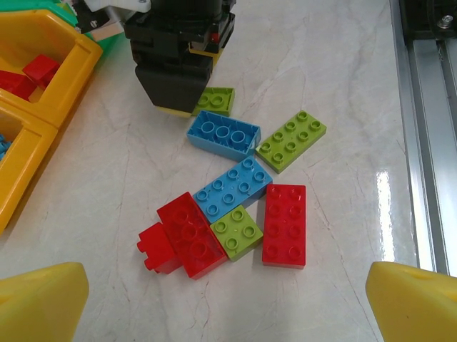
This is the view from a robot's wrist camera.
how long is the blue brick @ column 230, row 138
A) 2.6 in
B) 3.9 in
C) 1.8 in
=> A) 2.6 in
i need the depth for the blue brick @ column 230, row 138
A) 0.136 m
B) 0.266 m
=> B) 0.266 m
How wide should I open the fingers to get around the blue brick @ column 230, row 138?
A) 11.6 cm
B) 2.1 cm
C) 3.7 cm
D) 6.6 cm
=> C) 3.7 cm
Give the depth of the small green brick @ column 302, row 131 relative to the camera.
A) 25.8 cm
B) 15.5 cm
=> A) 25.8 cm
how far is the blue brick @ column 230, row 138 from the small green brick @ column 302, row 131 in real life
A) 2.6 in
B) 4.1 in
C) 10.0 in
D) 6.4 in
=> A) 2.6 in
